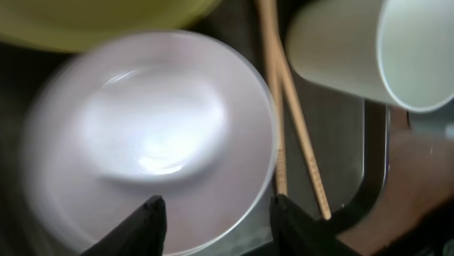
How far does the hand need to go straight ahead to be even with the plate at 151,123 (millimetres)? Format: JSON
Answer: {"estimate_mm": 69}
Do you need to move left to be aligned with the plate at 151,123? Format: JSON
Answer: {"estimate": true}
